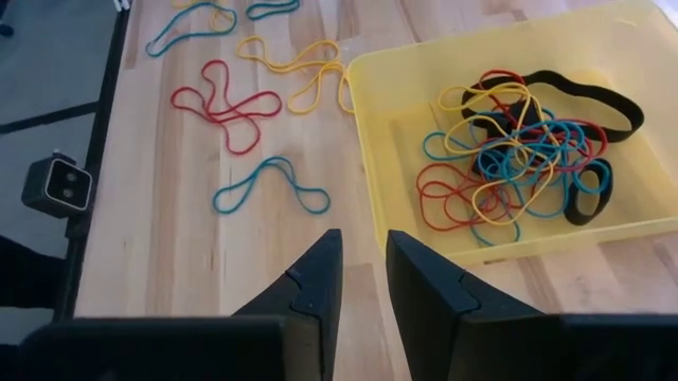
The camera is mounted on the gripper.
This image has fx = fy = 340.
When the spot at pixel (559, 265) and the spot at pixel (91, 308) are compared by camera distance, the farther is the spot at pixel (91, 308).
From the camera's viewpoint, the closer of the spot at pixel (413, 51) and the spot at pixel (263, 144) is the spot at pixel (413, 51).
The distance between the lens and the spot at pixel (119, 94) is 425 millimeters.
